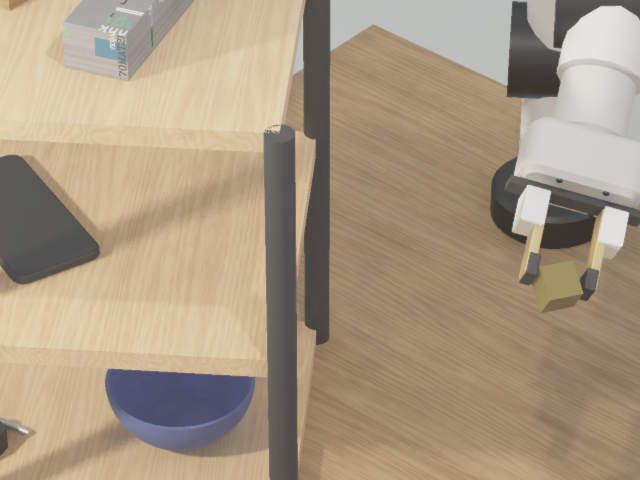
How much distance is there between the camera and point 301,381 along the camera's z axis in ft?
6.559

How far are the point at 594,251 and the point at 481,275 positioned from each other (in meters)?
0.418

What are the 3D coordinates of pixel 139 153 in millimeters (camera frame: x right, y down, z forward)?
(-140, -67, 1919)

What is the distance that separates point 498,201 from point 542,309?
457 mm

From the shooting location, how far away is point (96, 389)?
6.534 feet

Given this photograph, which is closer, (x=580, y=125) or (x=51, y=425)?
(x=580, y=125)

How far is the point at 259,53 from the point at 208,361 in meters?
0.220

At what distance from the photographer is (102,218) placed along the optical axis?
1852 mm

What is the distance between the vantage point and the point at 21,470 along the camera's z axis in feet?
6.284

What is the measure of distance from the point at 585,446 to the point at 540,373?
94 millimetres

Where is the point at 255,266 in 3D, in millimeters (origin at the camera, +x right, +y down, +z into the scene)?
(-47, 19, 1806)

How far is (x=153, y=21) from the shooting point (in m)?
1.668

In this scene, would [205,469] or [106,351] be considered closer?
[106,351]

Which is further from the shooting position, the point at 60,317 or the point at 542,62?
the point at 542,62

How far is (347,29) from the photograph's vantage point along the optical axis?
143.25 inches

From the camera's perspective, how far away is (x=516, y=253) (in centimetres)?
215.9

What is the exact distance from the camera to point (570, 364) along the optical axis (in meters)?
2.040
